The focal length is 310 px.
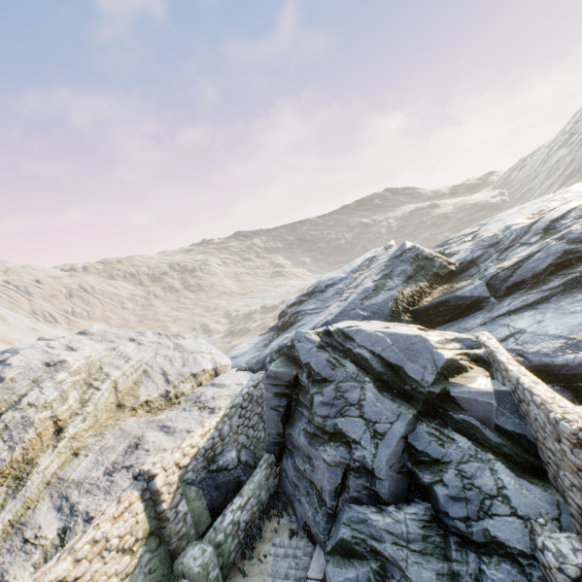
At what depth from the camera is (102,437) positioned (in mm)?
11113

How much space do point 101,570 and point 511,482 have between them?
8411 mm

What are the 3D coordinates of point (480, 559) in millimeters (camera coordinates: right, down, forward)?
(3628, 5141, 5896)

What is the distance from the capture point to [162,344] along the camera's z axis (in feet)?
59.9

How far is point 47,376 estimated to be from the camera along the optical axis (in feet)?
42.3

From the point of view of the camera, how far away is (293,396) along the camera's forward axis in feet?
33.3

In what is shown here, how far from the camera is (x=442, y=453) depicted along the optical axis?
7.12 metres

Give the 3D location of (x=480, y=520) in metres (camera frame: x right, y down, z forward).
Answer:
(3.75, 4.54, 6.09)

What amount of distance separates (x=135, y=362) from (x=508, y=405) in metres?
15.4

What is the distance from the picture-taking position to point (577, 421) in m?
4.99

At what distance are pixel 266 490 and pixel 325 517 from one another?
2.93 m

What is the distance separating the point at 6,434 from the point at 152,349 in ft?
25.3

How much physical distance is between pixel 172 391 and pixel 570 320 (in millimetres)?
15359

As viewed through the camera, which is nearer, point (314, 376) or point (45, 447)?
point (314, 376)

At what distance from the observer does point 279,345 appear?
39.6 feet

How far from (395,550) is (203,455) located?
5.43m

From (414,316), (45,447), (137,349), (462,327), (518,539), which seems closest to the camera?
(518,539)

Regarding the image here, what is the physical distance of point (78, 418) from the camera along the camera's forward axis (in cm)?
1140

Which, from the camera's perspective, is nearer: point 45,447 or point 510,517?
point 510,517

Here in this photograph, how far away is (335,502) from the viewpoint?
24.6ft

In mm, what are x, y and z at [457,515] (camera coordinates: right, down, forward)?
(3355, 4539, 6225)

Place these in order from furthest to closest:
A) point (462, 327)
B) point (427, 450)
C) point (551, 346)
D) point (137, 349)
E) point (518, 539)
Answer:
point (137, 349) → point (462, 327) → point (551, 346) → point (427, 450) → point (518, 539)

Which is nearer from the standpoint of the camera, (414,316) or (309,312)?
(414,316)
